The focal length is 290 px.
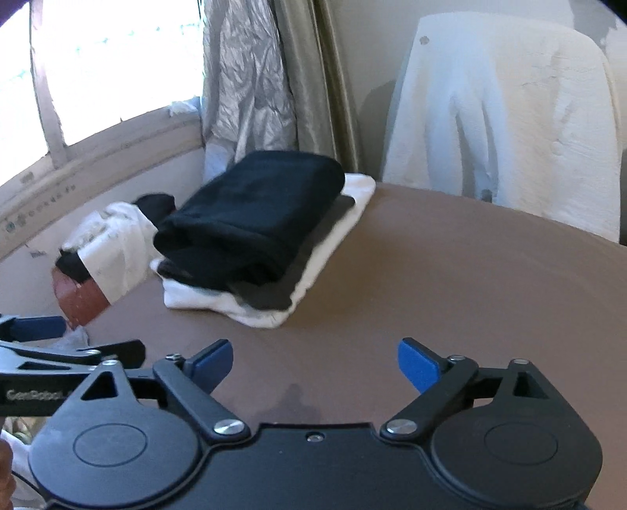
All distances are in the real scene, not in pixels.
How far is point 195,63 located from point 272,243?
974mm

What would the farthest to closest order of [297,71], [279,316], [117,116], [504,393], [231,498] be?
1. [297,71]
2. [117,116]
3. [279,316]
4. [504,393]
5. [231,498]

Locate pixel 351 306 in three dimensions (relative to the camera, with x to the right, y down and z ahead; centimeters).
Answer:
(5.5, 3.9, 39.8)

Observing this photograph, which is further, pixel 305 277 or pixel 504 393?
pixel 305 277

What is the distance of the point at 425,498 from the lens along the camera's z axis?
0.037 metres

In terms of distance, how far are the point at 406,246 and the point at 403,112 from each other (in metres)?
0.628

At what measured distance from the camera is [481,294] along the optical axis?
0.362 m

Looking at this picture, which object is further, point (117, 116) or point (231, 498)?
point (117, 116)

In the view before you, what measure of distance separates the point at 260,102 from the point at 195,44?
0.375 meters

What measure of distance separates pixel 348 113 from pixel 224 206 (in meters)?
0.947

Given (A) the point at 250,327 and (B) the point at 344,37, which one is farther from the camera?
(B) the point at 344,37

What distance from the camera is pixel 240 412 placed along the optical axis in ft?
0.962

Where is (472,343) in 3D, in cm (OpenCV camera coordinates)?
(19.0, 7.8, 30.7)

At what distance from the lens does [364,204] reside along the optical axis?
631 millimetres

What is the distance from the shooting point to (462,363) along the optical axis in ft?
0.279

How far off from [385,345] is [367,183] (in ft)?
1.511

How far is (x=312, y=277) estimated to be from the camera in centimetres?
45.2

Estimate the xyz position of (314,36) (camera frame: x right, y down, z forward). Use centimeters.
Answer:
(1.5, -99.4, 92.1)

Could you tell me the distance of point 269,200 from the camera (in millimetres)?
439

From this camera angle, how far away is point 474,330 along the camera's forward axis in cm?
31.9

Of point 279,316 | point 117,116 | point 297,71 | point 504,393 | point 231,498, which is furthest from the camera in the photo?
point 297,71

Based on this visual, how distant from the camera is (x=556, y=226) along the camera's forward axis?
0.443 m

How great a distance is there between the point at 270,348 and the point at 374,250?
244 millimetres
